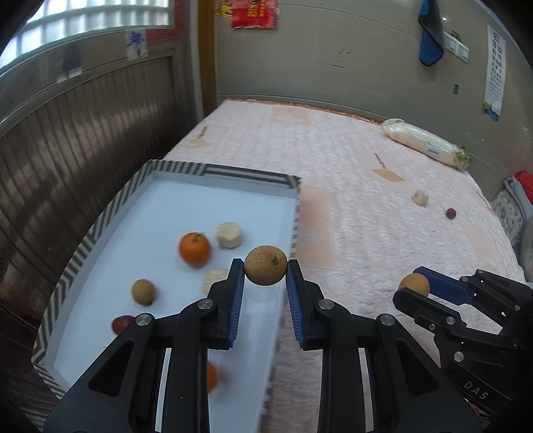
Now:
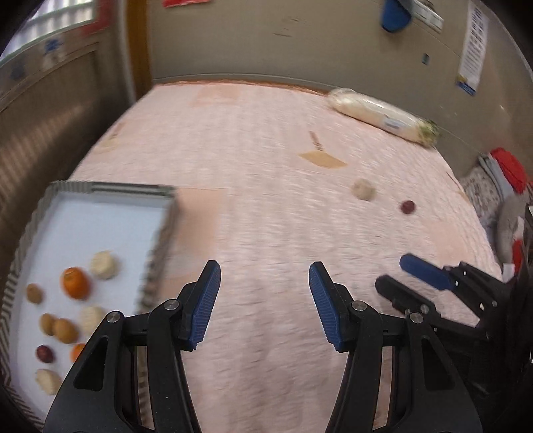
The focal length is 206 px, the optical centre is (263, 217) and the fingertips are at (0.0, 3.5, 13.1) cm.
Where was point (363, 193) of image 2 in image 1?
[420, 200]
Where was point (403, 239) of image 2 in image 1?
[449, 235]
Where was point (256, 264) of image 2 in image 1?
[361, 241]
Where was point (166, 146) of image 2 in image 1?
[263, 150]
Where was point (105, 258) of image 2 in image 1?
[234, 228]
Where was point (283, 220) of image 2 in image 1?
[372, 214]
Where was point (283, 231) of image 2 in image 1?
[374, 220]
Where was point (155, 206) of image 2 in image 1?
[277, 192]
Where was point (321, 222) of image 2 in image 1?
[396, 217]
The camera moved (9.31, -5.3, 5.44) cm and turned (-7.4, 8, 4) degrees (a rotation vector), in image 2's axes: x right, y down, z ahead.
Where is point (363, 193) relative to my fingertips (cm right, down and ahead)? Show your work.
Same point in image 1: (420, 200)
Lens distortion: too large to triangulate
Estimated depth ≈ 25.2 cm
Right of the camera ≈ 13.5 cm
Down from the camera ≈ -3.2 cm
From the fingertips = (right, down, depth) − fingertips = (13.5, -3.2, 25.2) − (0.0, 3.5, 13.1) = (13.5, -6.7, 12.1) cm
Between the fingers? no
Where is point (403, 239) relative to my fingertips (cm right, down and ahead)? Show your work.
Same point in image 1: (449, 235)
Lens distortion: noticeable, but triangulation still works here
Corrected for the turn = (449, 235) rotated by (7.4, -8, -4) degrees = (402, 197)
Parallax in y = 197 − 239 = -42 px
Pixels from centre = 197 − 217 = -20 px
Depth = (focal length × move down − pixels from centre × move ahead) / parallax = (206 × (-5.3) − (-20) × 5.44) / (-42) = (-1091.8 − (-108.8)) / (-42) = -983 / (-42) = 23.4 cm
Right of the camera ≈ 19.2 cm
Down from the camera ≈ 3.0 cm
From the fingertips = (right, down, depth) − fingertips = (19.2, 3.0, 23.4) − (0.0, 3.5, 13.1) = (19.2, -0.5, 10.3) cm
Between the fingers? no
